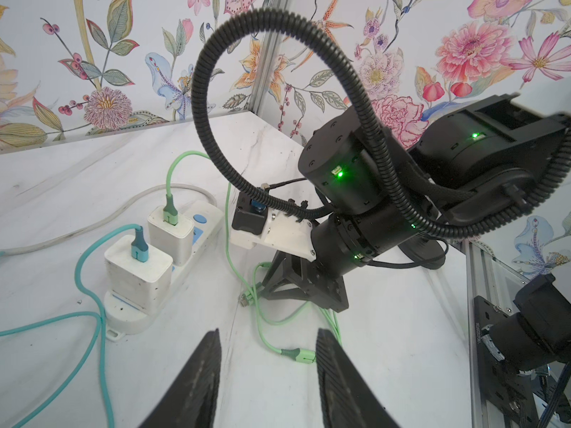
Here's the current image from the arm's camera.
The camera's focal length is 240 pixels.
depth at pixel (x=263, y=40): 28.1 inches
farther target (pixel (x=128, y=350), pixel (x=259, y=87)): Pixel (x=259, y=87)
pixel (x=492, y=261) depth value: 25.0 inches
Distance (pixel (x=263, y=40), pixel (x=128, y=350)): 31.0 inches
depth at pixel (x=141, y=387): 8.6 inches
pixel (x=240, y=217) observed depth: 8.6 inches
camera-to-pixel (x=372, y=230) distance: 8.2 inches
